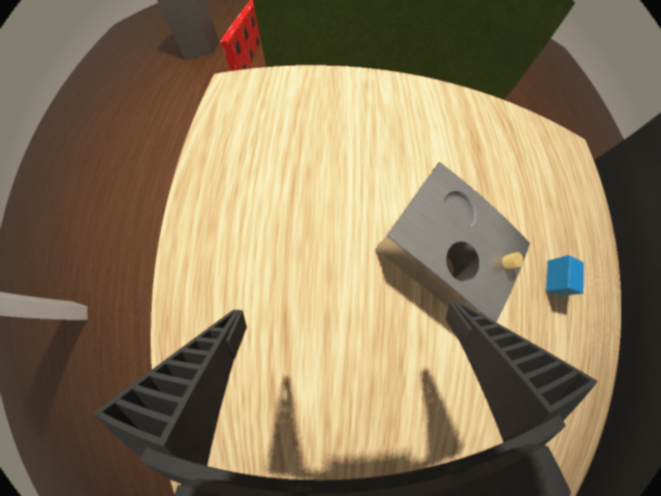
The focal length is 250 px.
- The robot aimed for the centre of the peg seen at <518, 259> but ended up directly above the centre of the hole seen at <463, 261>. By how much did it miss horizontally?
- 4.4 centimetres
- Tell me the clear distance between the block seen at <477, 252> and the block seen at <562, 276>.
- 7.4 centimetres
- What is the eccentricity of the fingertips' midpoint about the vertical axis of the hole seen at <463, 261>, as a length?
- 9.3 centimetres
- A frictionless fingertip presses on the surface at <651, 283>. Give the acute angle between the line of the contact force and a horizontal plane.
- 0°
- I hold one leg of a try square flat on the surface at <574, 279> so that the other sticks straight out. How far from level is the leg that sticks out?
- 89°
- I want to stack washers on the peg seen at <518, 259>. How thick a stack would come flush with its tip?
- 1.4 centimetres
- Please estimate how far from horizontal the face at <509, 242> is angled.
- 0°
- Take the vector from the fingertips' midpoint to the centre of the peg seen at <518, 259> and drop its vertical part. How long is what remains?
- 13.5 centimetres
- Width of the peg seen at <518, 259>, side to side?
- 1.1 centimetres
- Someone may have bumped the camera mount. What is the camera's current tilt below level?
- 77°
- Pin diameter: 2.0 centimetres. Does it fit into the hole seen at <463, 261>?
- yes
